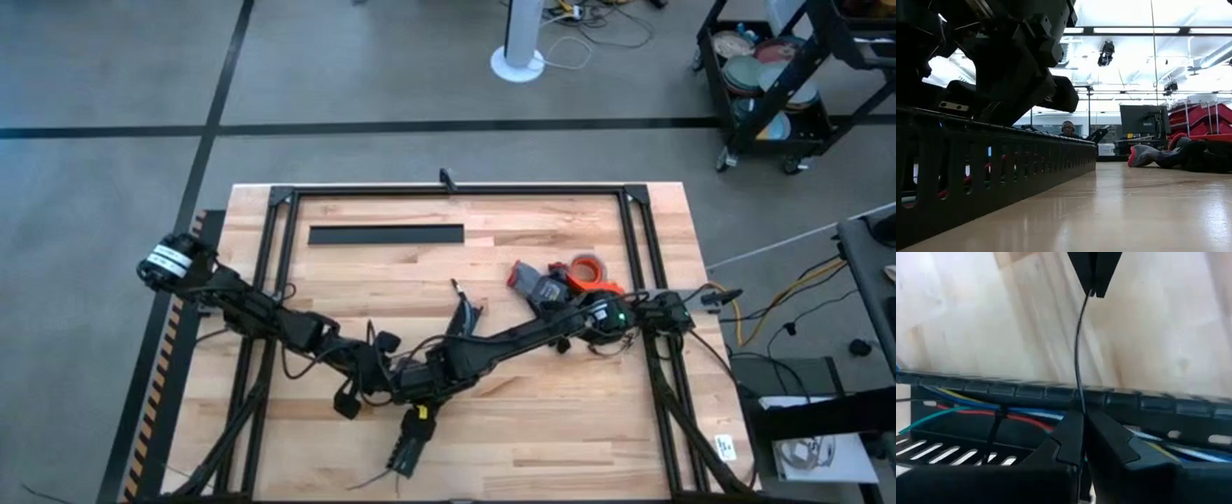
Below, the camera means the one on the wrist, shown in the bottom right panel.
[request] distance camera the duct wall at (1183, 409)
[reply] 0.101m.
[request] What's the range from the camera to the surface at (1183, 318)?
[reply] 0.131m.
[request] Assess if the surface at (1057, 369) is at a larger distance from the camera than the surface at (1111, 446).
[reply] Yes.
